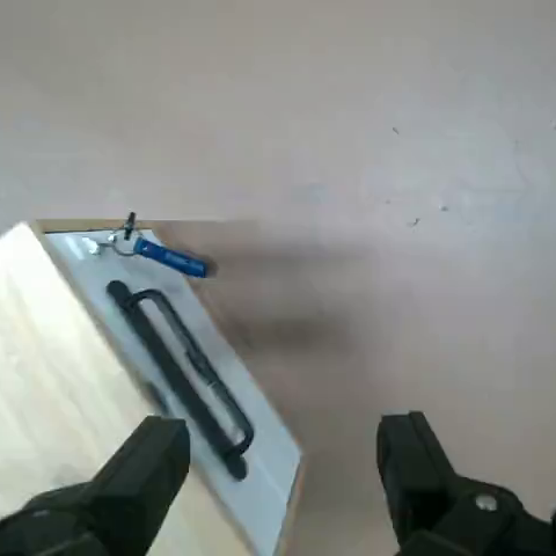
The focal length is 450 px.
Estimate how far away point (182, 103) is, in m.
0.52
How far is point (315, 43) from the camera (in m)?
0.49
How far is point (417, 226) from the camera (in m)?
0.50
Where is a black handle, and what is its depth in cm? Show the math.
Location: (231, 452)
Edges: (136, 293), (242, 453)
Apparent span = √((242 − 136)² + (453 − 293)²) = 192 px
Real span ≈ 16.6 cm
Depth = focal length × real span ÷ apparent span = 450 × 16.6 ÷ 192 = 38.9 cm
